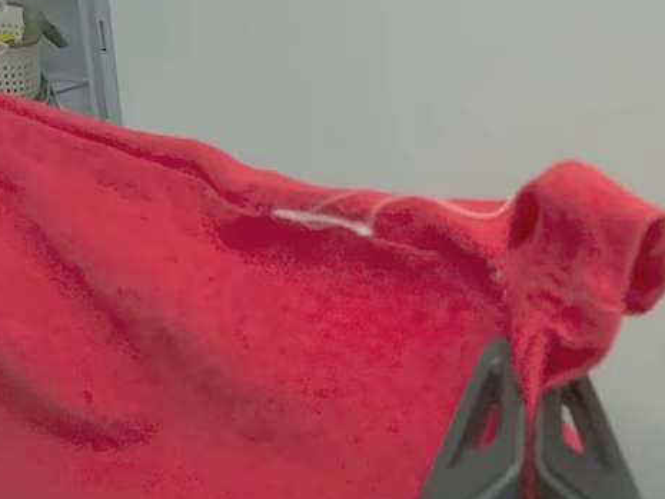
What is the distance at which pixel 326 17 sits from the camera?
0.658 metres

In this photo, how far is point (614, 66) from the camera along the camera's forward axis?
483mm

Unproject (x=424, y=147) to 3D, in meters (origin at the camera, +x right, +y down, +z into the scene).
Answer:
(0.081, -0.090, 0.633)

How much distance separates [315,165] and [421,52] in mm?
188

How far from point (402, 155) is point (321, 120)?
0.101 metres

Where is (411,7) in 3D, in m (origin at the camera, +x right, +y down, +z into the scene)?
(0.065, -0.197, 0.590)

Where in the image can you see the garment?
(90, 356)

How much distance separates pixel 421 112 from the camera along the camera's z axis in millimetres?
621

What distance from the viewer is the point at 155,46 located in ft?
2.794

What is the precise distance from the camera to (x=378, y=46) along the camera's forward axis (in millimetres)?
629

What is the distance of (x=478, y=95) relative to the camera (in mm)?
573

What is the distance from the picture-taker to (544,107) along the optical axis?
534 millimetres

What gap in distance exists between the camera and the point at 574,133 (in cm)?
52.3
